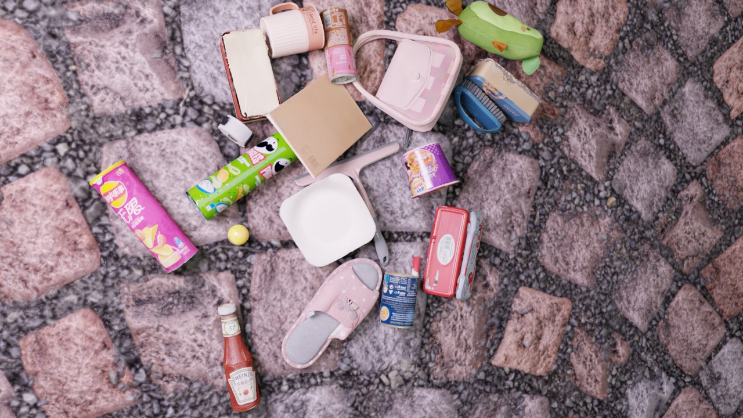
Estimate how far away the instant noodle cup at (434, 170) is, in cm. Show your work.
Opposite edges: (411, 196), (458, 180)
True span across the line of sight ~ 10.7 cm
Apparent span = sqrt((458 - 411)**2 + (196 - 180)**2) = 50 px
Focal length ~ 530 px
Distance = focal length * true span / apparent span = 530 * 10.7 / 50 = 113.4 cm
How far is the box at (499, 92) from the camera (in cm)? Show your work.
Opposite edges: (475, 64), (532, 115)
True span across the line of sight ~ 17.4 cm
Apparent span = sqrt((532 - 475)**2 + (115 - 64)**2) = 76 px
Distance = focal length * true span / apparent span = 530 * 17.4 / 76 = 121.3 cm
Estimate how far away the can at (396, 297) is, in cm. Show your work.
Opposite edges: (401, 274), (395, 327)
True span across the line of sight ~ 11.5 cm
Apparent span = sqrt((401 - 395)**2 + (327 - 274)**2) = 53 px
Distance = focal length * true span / apparent span = 530 * 11.5 / 53 = 115.0 cm
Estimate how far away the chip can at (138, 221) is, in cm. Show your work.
Opposite edges: (105, 169), (186, 262)
True span across the line of sight ~ 22.4 cm
Apparent span = sqrt((186 - 105)**2 + (262 - 169)**2) = 123 px
Distance = focal length * true span / apparent span = 530 * 22.4 / 123 = 96.5 cm
